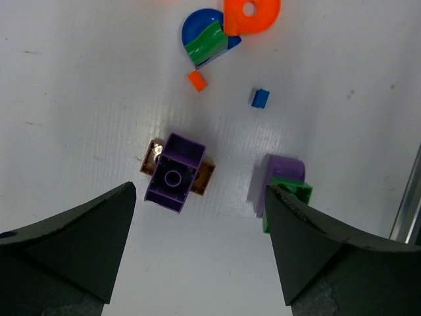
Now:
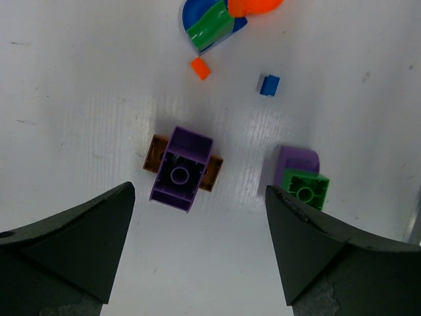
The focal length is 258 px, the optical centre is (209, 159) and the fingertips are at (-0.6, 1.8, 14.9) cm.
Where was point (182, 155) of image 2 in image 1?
[176, 160]
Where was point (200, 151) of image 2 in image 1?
[192, 157]
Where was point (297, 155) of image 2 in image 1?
[284, 164]
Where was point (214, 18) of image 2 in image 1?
[209, 36]
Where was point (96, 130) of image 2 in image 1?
[98, 134]
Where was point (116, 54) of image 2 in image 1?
[120, 65]
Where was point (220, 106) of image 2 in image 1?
[214, 116]
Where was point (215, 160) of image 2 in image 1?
[207, 166]
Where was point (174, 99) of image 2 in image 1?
[172, 108]
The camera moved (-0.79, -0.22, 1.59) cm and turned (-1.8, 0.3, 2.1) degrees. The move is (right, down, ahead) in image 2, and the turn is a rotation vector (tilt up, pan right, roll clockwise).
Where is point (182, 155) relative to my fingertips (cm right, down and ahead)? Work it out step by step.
In image 1: (176, 160)
Lens distortion: small
Without the rotation = (176, 160) rotated by (1.8, -0.3, -2.1) degrees = (175, 153)
Shift in x = 175 - 182 = -7 px, too small to triangulate
Estimated depth ≈ 18.2 cm
Right of the camera = (x - centre x) × depth / focal length = (182 - 209) × 18.2 / 258 = -1.9 cm
Down from the camera = (y - centre y) × depth / focal length = (155 - 159) × 18.2 / 258 = -0.3 cm
From the fingertips = (right, down, depth) - fingertips = (-1.9, -0.3, 18.2) - (-0.6, 1.8, 14.9) = (-1.3, -2.1, 3.3) cm
Is that point where the fingertips would close? no
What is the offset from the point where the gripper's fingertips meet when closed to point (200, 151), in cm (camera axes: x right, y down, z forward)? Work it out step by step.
In image 1: (192, 157)
Lens distortion: small, but there's too little parallax to triangulate reliably
Estimated depth ≈ 19.3 cm
Right of the camera = (x - centre x) × depth / focal length = (200 - 209) × 19.3 / 258 = -0.7 cm
Down from the camera = (y - centre y) × depth / focal length = (151 - 159) × 19.3 / 258 = -0.6 cm
From the fingertips = (right, down, depth) - fingertips = (-0.7, -0.6, 19.3) - (-0.6, 1.8, 14.9) = (-0.1, -2.4, 4.4) cm
Is that point where the fingertips would close? no
